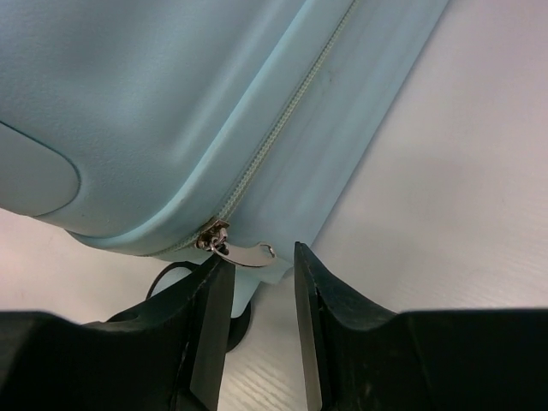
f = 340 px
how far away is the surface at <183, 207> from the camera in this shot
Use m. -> It's 0.106 m away.
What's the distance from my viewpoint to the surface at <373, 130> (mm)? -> About 225 mm from the camera.
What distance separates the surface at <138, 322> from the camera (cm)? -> Around 6.9 cm.
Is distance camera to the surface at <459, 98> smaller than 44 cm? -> Yes.
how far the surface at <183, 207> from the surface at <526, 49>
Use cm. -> Around 24.1 cm, point to point.
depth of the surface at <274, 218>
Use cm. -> Roughly 16.2 cm.
